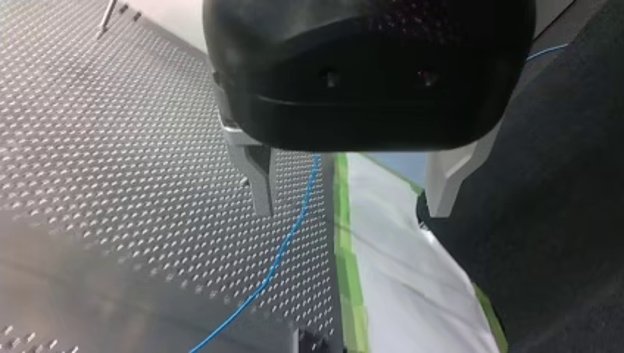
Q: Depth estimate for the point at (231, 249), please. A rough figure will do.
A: 66 centimetres
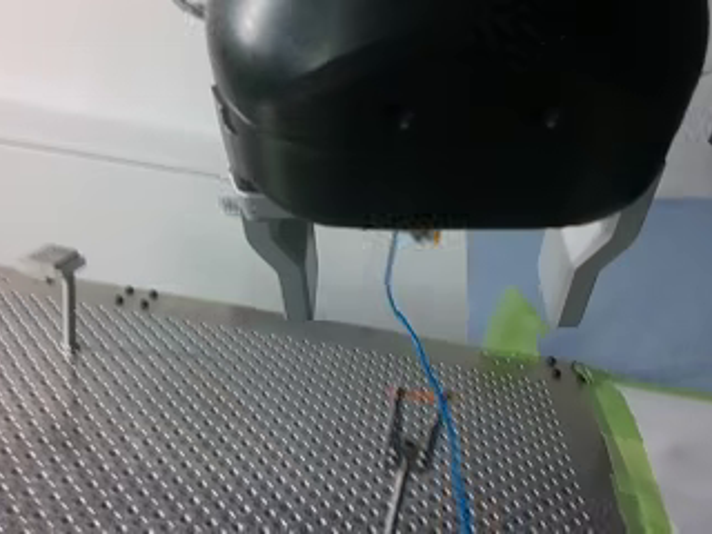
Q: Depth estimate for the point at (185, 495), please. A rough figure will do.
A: 53 centimetres
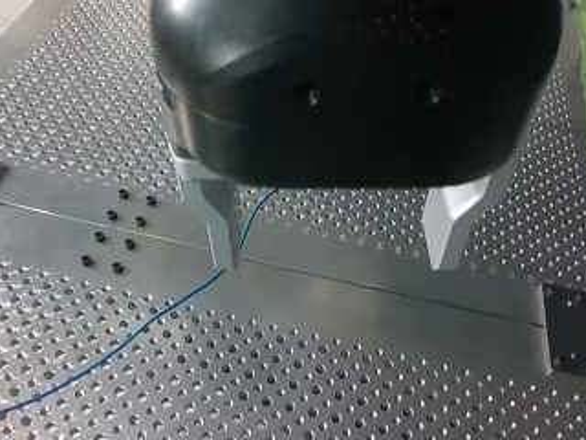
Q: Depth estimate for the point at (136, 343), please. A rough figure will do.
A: 48 centimetres
